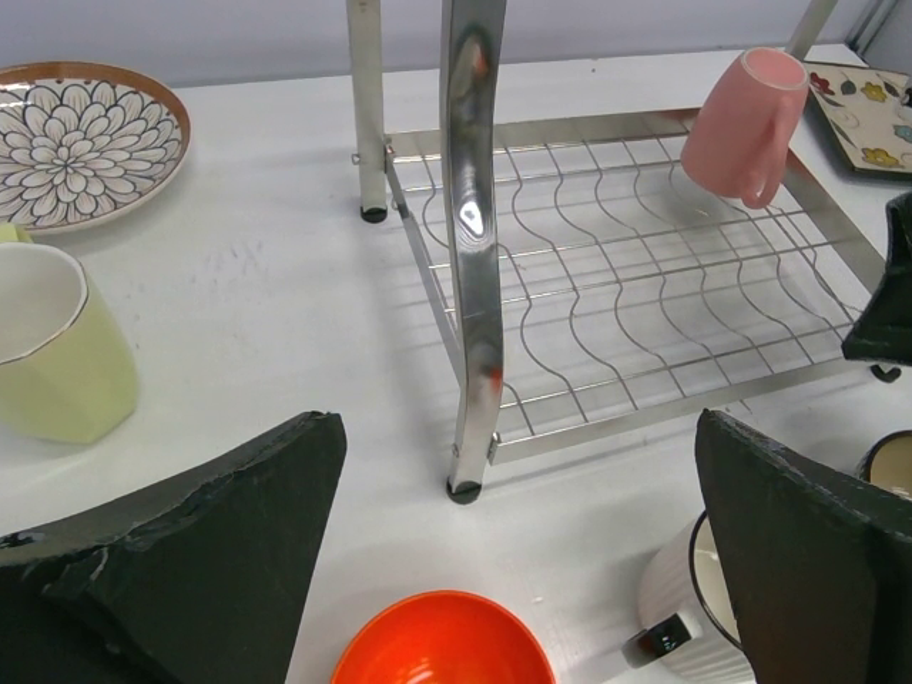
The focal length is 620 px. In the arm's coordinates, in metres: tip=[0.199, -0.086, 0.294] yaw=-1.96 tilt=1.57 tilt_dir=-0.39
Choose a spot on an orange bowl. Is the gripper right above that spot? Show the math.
Orange bowl: at (443, 643)
Spot straight below the gripper: (438, 659)
Offset right in the picture ≈ 0.001 m
Offset up in the picture ≈ 0.007 m
Picture right, in the arm's axes = (cos(yaw), sin(yaw)) = (cos(-1.96), sin(-1.96)) = (-0.379, -0.925)
Picture up, in the arm's axes = (-sin(yaw), cos(yaw)) = (0.925, -0.379)
Move = offset right · picture right + offset up · picture up = 0.001 · (-0.379, -0.925) + 0.007 · (0.925, -0.379) = (0.006, -0.004) m
Target = tip + move = (0.199, -0.086) + (0.006, -0.004) = (0.205, -0.090) m
Distance to move = √(0.006² + (-0.004)²) = 0.007 m
Lined up (within 0.02 m)? 0.007 < 0.02, so yes
